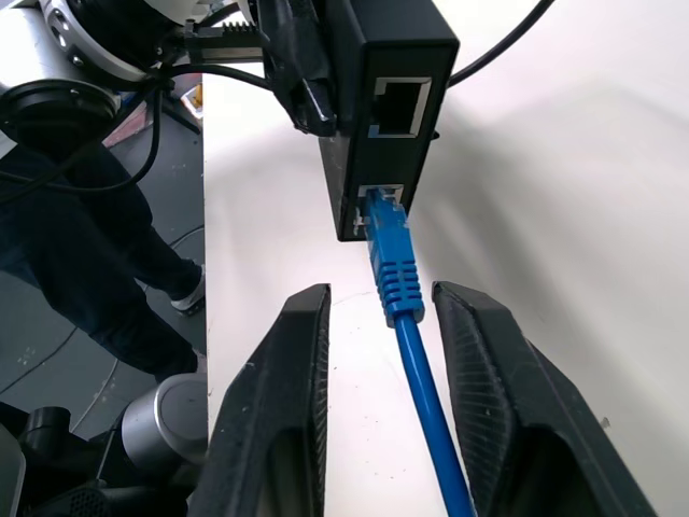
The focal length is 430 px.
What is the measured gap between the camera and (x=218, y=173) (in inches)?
13.05

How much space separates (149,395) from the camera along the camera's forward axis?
392 mm

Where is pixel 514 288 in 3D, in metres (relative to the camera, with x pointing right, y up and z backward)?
(0.080, -0.014, -0.195)

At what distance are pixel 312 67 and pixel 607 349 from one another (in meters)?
0.15

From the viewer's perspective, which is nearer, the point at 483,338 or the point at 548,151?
the point at 483,338

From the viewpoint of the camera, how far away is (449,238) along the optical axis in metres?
0.22

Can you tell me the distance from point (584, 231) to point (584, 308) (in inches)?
1.65

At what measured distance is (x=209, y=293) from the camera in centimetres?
26.2

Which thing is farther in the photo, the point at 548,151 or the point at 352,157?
the point at 548,151

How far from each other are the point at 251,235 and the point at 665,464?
9.12 inches

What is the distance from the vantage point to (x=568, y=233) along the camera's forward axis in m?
0.20

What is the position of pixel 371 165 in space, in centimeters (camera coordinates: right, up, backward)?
(0.9, 2.5, -11.4)

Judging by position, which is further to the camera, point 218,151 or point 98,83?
point 218,151

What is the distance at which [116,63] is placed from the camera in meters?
0.22

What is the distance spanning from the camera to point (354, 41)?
93 mm

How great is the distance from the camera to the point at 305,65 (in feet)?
0.36

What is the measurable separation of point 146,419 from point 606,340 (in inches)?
14.18

